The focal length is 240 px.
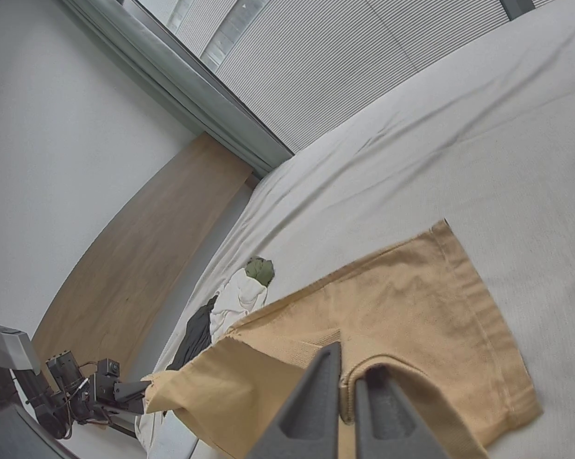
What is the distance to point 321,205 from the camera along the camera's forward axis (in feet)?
1.924

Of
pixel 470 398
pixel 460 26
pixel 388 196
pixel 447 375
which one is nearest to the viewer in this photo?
pixel 470 398

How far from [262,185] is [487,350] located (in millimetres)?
1304

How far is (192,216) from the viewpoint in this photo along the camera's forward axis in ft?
3.918

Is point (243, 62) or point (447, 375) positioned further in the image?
point (243, 62)

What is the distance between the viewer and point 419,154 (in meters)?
0.389

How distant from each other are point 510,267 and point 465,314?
0.065 m

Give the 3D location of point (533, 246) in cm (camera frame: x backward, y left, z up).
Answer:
(-15.0, -22.7, -1.9)

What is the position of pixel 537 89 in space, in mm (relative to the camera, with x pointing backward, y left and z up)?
(-220, -400, 239)

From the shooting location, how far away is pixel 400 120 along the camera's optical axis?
1.804 ft

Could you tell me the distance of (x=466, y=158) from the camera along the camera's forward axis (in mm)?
285

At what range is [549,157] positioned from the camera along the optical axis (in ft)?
0.552

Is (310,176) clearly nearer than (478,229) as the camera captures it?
No

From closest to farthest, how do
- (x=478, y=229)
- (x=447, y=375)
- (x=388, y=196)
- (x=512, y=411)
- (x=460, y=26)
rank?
(x=512, y=411)
(x=447, y=375)
(x=478, y=229)
(x=388, y=196)
(x=460, y=26)

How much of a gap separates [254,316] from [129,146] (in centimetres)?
120.4

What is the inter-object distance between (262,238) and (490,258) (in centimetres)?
65.5

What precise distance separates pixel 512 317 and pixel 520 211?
12.1 centimetres

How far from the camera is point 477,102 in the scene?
13.17 inches

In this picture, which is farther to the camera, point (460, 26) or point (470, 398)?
point (460, 26)

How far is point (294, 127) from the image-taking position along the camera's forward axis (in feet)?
4.192

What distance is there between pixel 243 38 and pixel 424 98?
988mm

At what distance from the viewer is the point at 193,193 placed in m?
1.241

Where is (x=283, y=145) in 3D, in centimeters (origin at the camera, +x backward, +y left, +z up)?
(-136.2, 3.6, 48.5)
